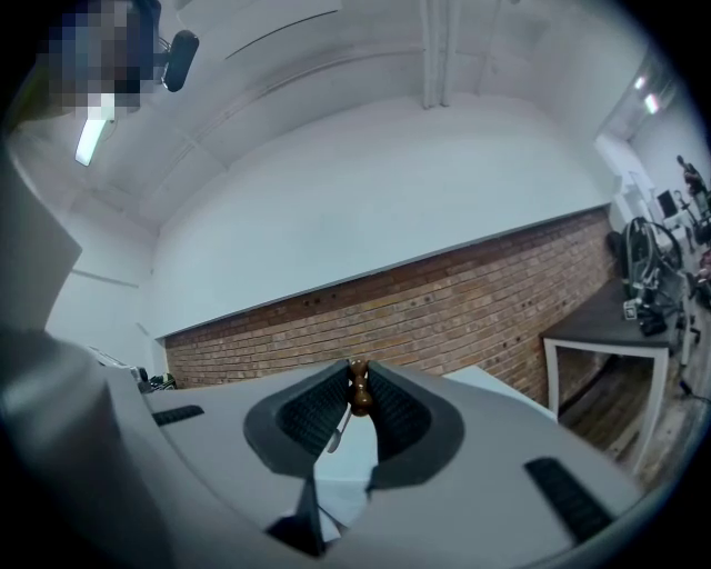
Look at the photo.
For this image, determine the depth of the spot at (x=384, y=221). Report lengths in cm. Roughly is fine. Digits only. 90
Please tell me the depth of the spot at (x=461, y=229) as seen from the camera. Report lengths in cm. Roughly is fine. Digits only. 80
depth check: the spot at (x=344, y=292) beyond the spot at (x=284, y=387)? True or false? True
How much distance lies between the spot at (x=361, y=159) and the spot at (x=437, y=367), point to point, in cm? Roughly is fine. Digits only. 141
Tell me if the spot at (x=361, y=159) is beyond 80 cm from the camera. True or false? True
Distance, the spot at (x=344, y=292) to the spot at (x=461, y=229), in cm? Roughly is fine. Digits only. 76
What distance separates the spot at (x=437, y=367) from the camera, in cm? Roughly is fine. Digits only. 82
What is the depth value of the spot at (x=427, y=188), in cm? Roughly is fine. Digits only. 88
